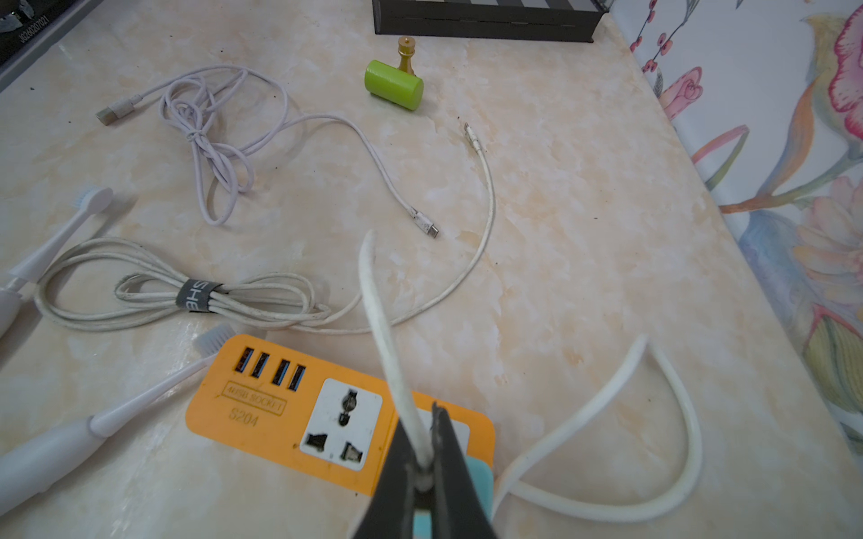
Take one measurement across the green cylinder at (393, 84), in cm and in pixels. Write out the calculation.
True span ≈ 6.2 cm
Opposite edges: (365, 72), (421, 96)
Apparent span = √((421 - 365)² + (96 - 72)²) = 61 px
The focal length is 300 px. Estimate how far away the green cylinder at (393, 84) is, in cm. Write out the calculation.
Distance = focal length · true span / apparent span = 300 · 6.2 / 61 = 30.5 cm
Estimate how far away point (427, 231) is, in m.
0.25
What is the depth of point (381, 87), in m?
0.32
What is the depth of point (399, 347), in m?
0.21
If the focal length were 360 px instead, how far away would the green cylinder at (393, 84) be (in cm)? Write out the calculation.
Distance = focal length · true span / apparent span = 360 · 6.2 / 61 = 36.6 cm
